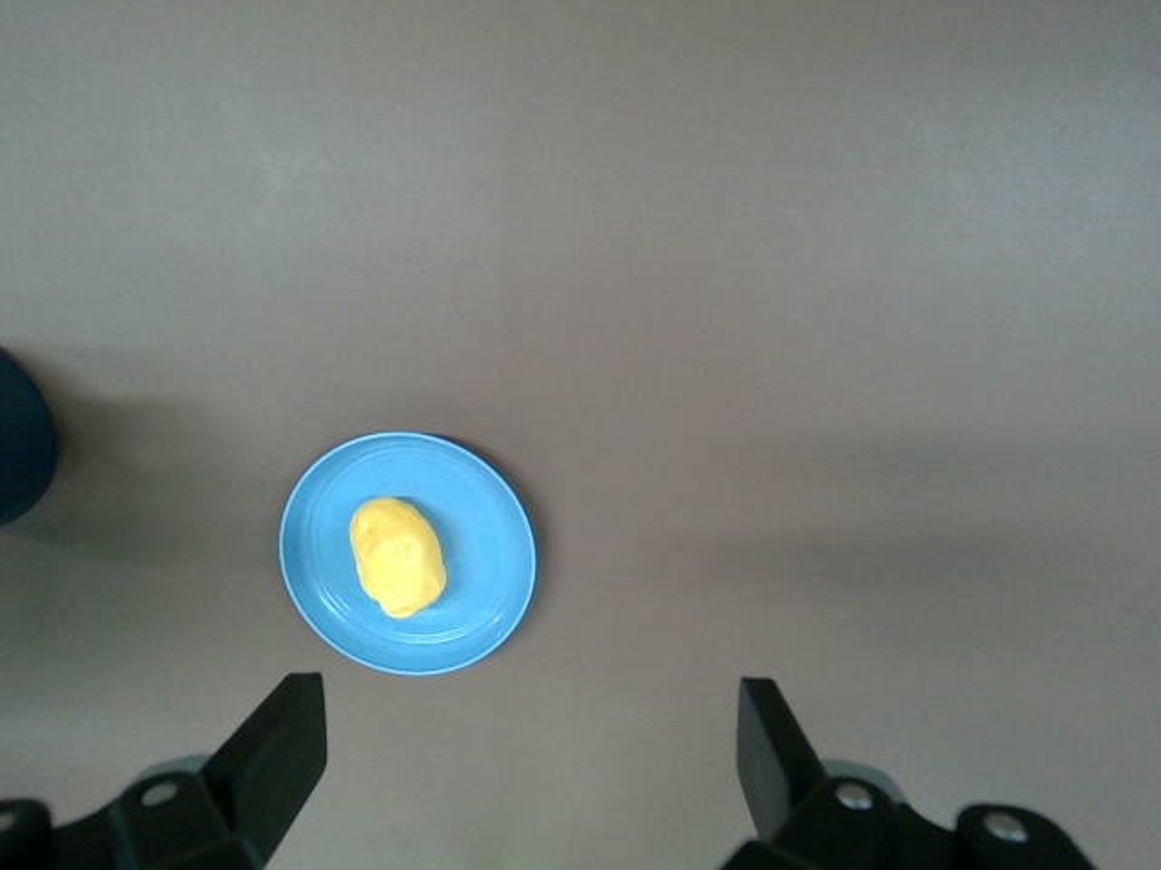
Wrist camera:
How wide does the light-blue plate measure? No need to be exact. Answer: 20 cm
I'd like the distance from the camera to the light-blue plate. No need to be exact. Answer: 54 cm
